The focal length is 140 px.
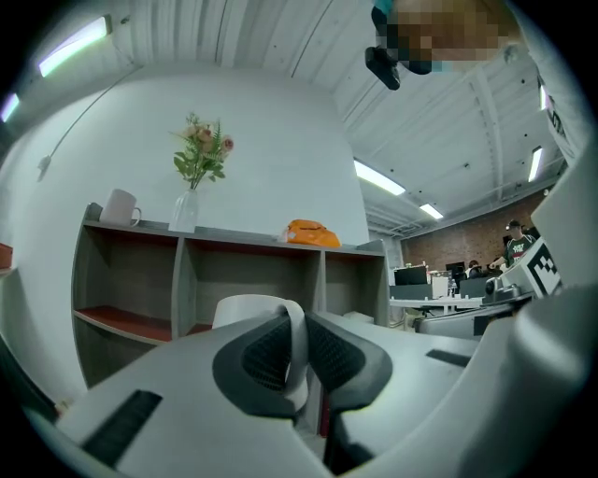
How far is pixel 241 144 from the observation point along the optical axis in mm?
488

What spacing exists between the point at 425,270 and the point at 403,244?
386.2cm

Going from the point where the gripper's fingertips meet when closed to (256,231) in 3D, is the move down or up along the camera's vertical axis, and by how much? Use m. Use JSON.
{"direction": "up", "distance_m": 0.079}

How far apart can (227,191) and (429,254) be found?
19.973 ft

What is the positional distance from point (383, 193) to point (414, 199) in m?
1.093

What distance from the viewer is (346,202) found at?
62.7cm

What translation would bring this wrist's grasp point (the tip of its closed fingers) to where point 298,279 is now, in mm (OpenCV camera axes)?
(-11, 76, 331)

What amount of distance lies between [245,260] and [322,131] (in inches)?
33.56

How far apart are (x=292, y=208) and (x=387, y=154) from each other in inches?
91.03

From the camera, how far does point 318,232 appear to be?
0.395 meters

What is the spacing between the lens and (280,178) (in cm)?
51.4

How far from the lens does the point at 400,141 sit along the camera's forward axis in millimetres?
1551

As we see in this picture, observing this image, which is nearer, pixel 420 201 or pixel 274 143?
pixel 274 143

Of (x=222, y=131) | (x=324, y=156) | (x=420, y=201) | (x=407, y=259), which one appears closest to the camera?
(x=222, y=131)

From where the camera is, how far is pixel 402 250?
16.457ft

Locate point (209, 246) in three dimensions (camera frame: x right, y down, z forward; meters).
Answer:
(-0.210, 0.016, 0.298)

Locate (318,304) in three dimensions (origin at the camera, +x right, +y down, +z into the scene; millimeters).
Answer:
(45, 161, 325)

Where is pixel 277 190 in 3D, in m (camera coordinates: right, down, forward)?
(-0.082, -0.177, 0.495)

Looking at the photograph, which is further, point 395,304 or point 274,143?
point 395,304

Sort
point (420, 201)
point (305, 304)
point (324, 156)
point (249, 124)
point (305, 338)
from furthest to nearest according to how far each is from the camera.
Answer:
point (420, 201) > point (324, 156) > point (249, 124) > point (305, 304) > point (305, 338)

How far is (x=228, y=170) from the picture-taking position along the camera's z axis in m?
0.439

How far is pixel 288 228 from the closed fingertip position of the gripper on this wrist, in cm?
28.2

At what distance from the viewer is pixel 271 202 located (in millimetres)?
475

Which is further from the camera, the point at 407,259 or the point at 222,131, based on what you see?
the point at 407,259

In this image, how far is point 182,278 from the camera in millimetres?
228

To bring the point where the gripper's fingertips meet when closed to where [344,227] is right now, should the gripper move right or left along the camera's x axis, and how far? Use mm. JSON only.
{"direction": "right", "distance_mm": 181}

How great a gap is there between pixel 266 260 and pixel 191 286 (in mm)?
215
